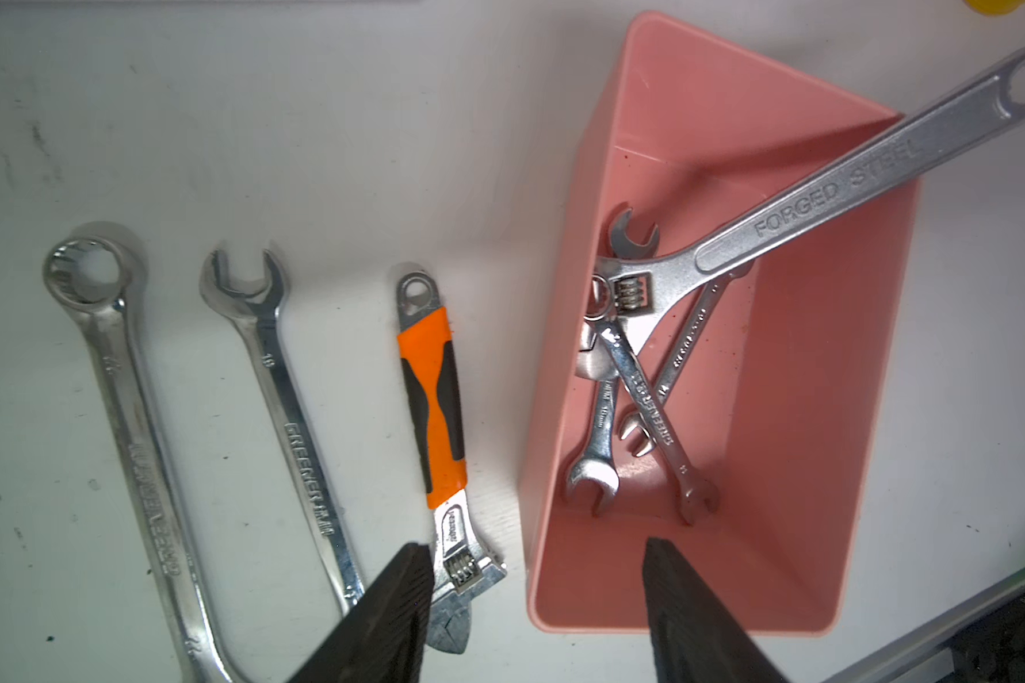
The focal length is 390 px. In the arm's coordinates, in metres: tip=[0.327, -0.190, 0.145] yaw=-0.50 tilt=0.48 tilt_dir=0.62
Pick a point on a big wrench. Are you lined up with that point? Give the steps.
Big wrench: pixel (100, 307)
Spot straight below the gripper: (491, 423)
Error right in the image ≈ -0.184 m
Error up in the image ≈ 0.062 m
Image right, in the arm's axes = (cos(yaw), sin(yaw)) = (cos(-0.50), sin(-0.50)) = (0.878, -0.479)
Image up, in the arm's axes = (-sin(yaw), cos(yaw)) = (0.479, 0.878)
Move = error right × image right + error up × image up = -0.184 × (0.878, -0.479) + 0.062 × (0.479, 0.878) = (-0.132, 0.143) m
Goal = tip + move = (0.327, -0.190) + (-0.132, 0.143) = (0.195, -0.047) m
Distance to move = √((-0.132)² + 0.143²) = 0.195 m
Lined up (within 0.02 m)? 0.195 ≥ 0.02, so no
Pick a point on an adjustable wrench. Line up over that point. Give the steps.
Adjustable wrench: pixel (469, 568)
Spot straight below the gripper: (491, 423)
Error right in the image ≈ -0.014 m
Error up in the image ≈ -0.075 m
Image right, in the arm's axes = (cos(yaw), sin(yaw)) = (cos(-0.50), sin(-0.50)) = (0.878, -0.479)
Image up, in the arm's axes = (-sin(yaw), cos(yaw)) = (0.479, 0.878)
Move = error right × image right + error up × image up = -0.014 × (0.878, -0.479) + (-0.075) × (0.479, 0.878) = (-0.048, -0.059) m
Goal = tip + move = (0.327, -0.190) + (-0.048, -0.059) = (0.279, -0.249) m
Distance to move = √((-0.048)² + (-0.059)²) = 0.076 m
Already lined up (within 0.02 m)? 0.076 ≥ 0.02, so no
